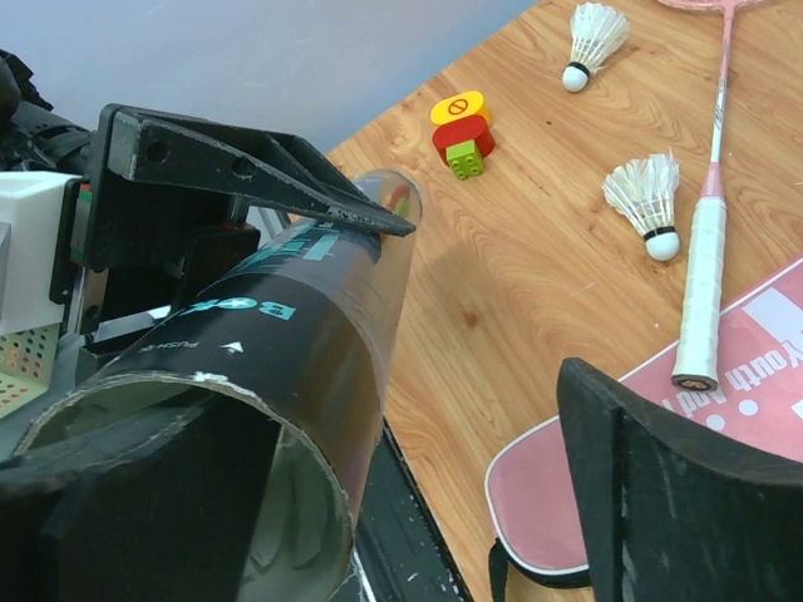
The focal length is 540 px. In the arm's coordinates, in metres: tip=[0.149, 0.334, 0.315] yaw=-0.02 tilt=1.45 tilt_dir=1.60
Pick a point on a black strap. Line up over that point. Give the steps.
Black strap: pixel (496, 557)
Going straight down, the gripper lands at: (586, 529)
Gap right in the image ≈ -0.063 m
Gap up in the image ≈ -0.018 m
Image right, in the arm's axes = (cos(yaw), sin(yaw)) = (cos(-0.02), sin(-0.02)) = (1.000, -0.020)
Image up, in the arm's axes = (-sin(yaw), cos(yaw)) = (0.020, 1.000)
Move = gap right · image right + gap up · image up = -0.063 · (1.000, -0.020) + (-0.018) · (0.020, 1.000) = (-0.063, -0.017) m
New position = tip + move = (0.149, 0.334) + (-0.063, -0.017) = (0.086, 0.317) m
Distance to move = √((-0.063)² + (-0.017)²) = 0.065 m
Already lined up (within 0.02 m)? 0.065 ≥ 0.02, so no
